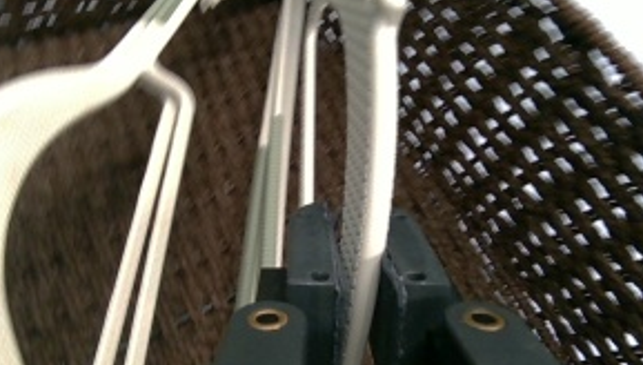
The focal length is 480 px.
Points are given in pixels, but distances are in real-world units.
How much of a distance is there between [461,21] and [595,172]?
0.08 meters

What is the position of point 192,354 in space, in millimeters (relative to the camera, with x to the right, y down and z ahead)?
(-54, 72, 195)

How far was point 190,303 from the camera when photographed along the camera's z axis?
206 millimetres

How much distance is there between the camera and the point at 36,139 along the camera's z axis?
159mm

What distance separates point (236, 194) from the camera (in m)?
0.24

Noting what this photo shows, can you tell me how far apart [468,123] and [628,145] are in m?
0.07

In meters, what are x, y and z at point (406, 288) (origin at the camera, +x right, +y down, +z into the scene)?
(0.013, 0.017, 0.077)

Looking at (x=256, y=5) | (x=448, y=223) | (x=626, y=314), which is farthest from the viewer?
(x=256, y=5)

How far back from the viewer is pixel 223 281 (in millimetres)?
215

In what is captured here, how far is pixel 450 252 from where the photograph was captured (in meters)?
0.25

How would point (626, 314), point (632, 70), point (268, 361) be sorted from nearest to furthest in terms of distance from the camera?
point (268, 361), point (632, 70), point (626, 314)

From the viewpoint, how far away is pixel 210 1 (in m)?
0.26

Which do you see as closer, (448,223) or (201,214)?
(201,214)

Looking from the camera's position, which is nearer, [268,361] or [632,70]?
[268,361]

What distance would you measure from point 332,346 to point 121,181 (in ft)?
0.59

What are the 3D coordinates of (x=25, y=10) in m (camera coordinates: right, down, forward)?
(-0.155, -0.090, 0.250)

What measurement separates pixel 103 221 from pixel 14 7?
0.412 ft

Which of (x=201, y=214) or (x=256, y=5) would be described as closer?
(x=201, y=214)

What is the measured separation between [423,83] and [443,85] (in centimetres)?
1.4

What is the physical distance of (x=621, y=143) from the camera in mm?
173

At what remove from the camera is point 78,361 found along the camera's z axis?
0.18 meters

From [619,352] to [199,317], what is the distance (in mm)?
177

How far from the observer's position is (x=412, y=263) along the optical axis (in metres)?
0.08
